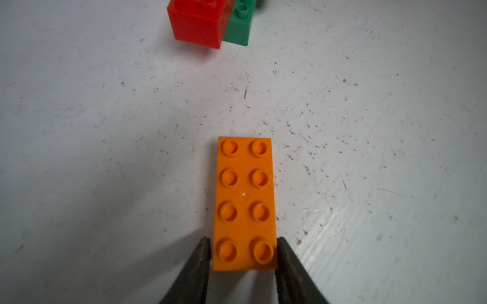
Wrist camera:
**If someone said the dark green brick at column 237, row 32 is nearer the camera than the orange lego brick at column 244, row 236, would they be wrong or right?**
Wrong.

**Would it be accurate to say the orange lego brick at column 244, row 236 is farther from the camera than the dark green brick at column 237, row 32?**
No.

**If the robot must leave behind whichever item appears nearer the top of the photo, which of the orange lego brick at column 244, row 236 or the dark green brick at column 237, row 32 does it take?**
The orange lego brick.

